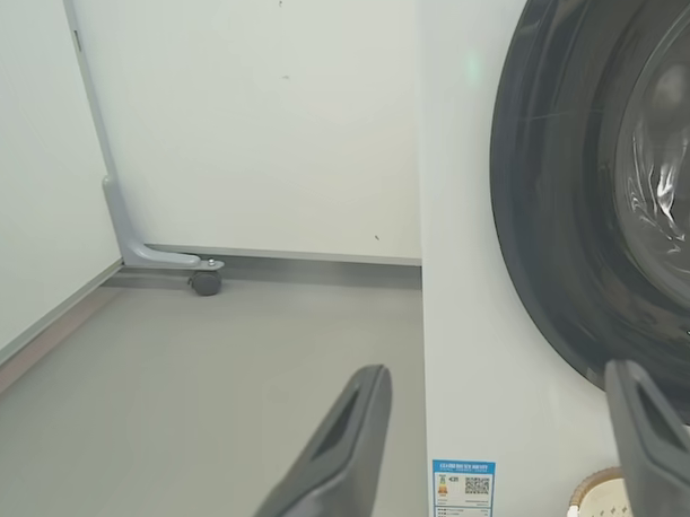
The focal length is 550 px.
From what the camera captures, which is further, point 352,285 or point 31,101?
point 352,285

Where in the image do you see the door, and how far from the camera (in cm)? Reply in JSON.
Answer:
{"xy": [556, 167], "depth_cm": 39.0}

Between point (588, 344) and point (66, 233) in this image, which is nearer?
point (588, 344)

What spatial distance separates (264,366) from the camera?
0.967m

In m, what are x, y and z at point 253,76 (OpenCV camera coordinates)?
(-0.146, -0.308, 1.057)

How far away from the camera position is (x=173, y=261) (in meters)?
1.231

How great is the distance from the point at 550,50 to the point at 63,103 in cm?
94.0

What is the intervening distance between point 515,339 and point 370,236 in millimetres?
676

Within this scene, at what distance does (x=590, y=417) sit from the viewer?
18.94 inches

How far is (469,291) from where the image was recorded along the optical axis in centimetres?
46.1

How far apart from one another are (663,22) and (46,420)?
926mm

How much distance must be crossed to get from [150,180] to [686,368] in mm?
1030

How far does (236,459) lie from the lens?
77.2cm

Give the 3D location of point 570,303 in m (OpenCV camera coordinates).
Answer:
(0.179, 0.035, 0.418)

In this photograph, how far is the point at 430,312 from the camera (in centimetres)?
48.0

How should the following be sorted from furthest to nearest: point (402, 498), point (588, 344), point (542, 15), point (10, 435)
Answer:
point (10, 435) → point (402, 498) → point (588, 344) → point (542, 15)

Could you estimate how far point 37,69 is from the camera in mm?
1029

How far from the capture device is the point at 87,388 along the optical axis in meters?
0.957
